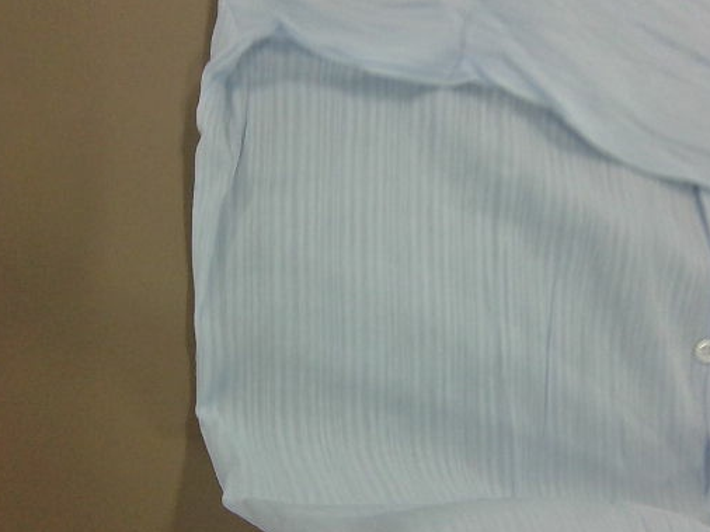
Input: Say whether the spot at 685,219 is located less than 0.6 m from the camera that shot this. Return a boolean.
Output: True
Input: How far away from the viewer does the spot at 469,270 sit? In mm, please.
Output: Measured from the camera, the spot at 469,270 is 332 mm away.
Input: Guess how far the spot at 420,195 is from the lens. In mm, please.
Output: The depth of the spot at 420,195 is 330 mm.
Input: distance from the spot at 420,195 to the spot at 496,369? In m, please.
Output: The spot at 496,369 lies at a distance from the spot at 420,195 of about 0.096 m.
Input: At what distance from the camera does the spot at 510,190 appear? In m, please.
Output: The depth of the spot at 510,190 is 0.340 m.
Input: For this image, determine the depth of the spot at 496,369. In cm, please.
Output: In this image, the depth of the spot at 496,369 is roughly 33.0 cm.
